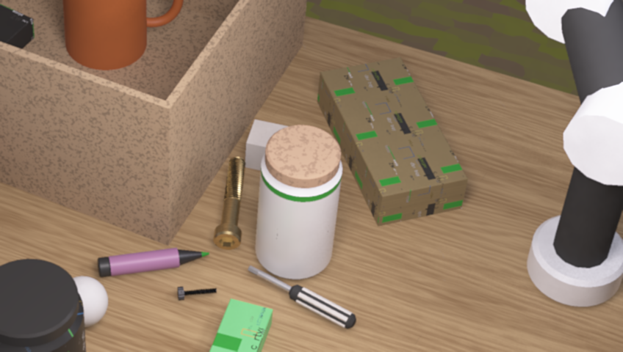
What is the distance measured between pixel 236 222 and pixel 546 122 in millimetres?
343

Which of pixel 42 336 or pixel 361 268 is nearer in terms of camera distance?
pixel 42 336

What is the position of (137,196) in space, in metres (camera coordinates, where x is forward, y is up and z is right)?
(1.365, -0.018, -0.151)

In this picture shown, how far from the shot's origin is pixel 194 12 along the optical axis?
160.8 centimetres

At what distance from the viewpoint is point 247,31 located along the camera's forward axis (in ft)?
4.58

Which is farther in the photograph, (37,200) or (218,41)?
(37,200)

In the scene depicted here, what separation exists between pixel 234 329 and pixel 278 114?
0.931ft

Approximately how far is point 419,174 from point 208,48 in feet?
0.77

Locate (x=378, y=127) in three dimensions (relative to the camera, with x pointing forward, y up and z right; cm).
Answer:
(145.7, 4.5, 6.2)

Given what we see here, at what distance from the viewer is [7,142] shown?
1388 mm

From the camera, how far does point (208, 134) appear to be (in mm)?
1392

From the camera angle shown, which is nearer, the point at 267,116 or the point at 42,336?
the point at 42,336

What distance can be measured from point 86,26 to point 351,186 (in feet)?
0.98

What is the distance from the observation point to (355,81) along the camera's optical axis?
1.50m

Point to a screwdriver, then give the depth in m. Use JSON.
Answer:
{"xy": [312, 301], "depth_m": 1.344}

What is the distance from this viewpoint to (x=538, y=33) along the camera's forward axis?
9.737 ft

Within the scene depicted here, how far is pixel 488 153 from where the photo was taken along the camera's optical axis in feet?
4.93

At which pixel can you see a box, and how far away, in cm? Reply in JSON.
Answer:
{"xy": [391, 141], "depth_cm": 144.5}

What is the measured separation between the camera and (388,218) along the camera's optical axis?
1423mm
